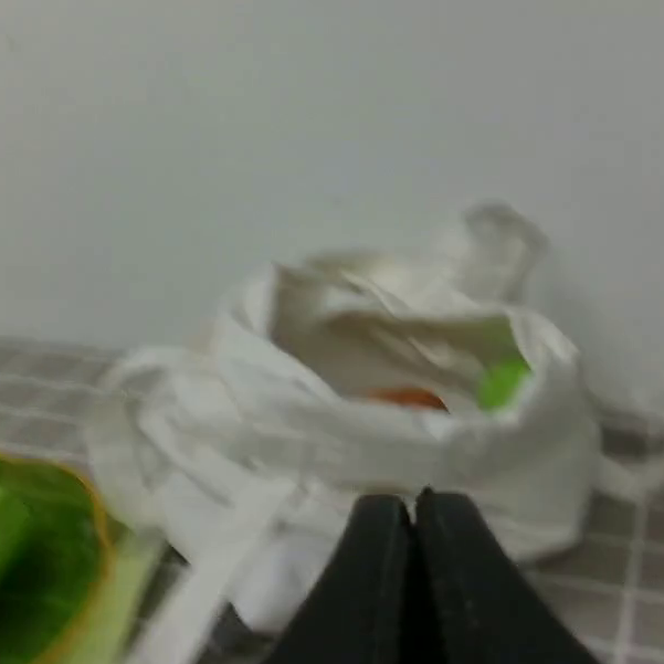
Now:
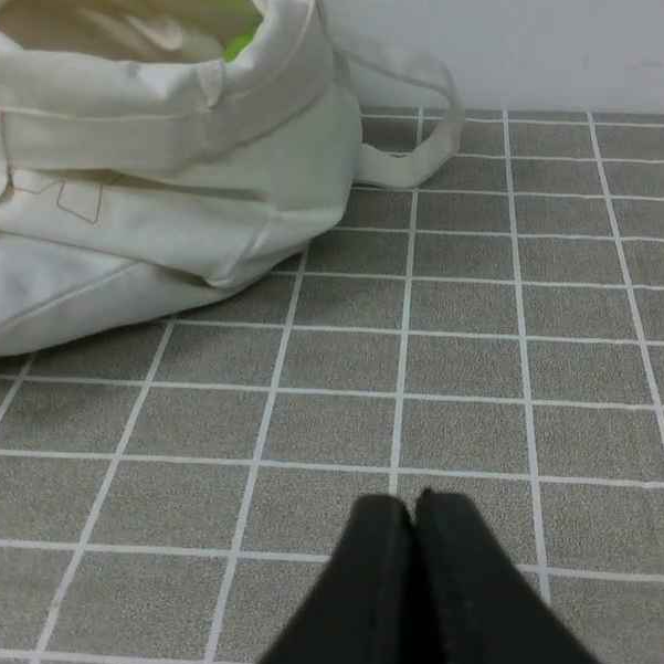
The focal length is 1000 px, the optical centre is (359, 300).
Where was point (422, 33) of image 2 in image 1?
[656, 351]
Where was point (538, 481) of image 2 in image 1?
out of view
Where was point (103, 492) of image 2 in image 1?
out of view
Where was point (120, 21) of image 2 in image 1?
[403, 340]
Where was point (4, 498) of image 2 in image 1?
out of view
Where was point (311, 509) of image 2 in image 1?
out of view
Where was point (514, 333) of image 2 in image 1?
out of view
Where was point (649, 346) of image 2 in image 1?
out of view
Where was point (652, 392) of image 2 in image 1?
out of view
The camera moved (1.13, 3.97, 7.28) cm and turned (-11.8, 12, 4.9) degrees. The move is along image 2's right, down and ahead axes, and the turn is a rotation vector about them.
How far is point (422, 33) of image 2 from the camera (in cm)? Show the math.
Match in image 1: (656, 351)
Lens distortion: small
With the camera's turn undone = (656, 351) rotated by (11.8, -12, -4.9) degrees = (435, 129)
Disparity in y = 129 - 33 = 96 px
Pixels from centre = 129 - 300 = -171 px
Depth = (focal length * move down - pixels from centre * move ahead) / disparity = (1000 * 3.97 - (-171) * 7.28) / 96 = (3970 - (-1244.88)) / 96 = 5214.88 / 96 = 54.3 cm
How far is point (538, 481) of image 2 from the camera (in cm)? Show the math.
Match in image 1: out of view, so can't triangulate
Depth: about 32.9 cm
